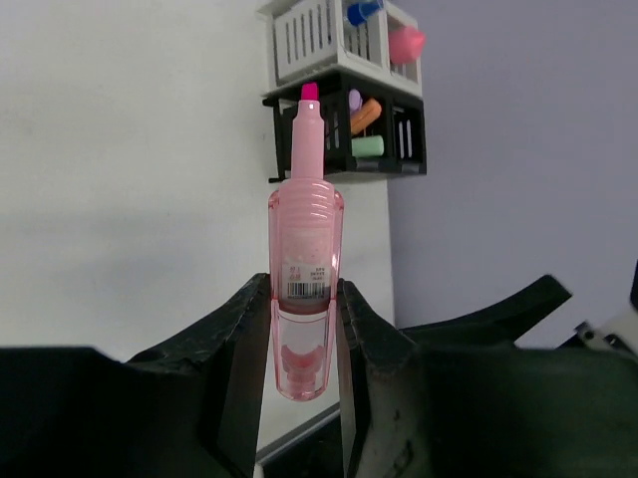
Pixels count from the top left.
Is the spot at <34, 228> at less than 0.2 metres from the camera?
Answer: No
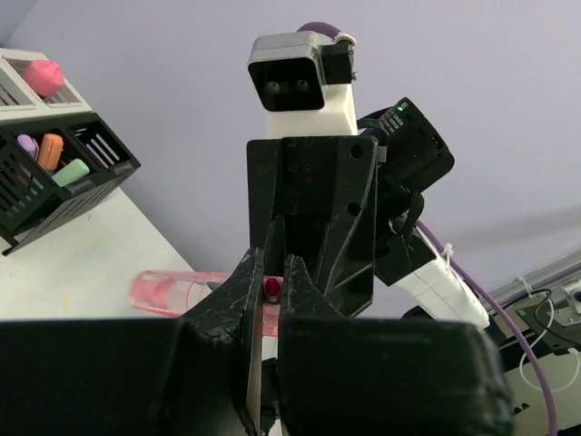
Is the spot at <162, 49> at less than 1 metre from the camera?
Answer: Yes
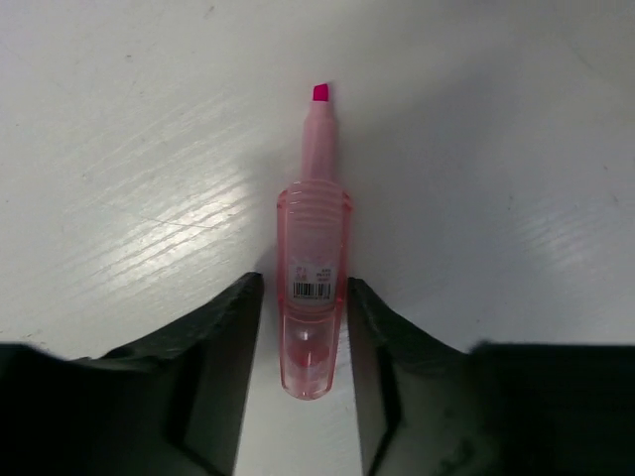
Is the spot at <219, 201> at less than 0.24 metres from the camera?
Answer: Yes
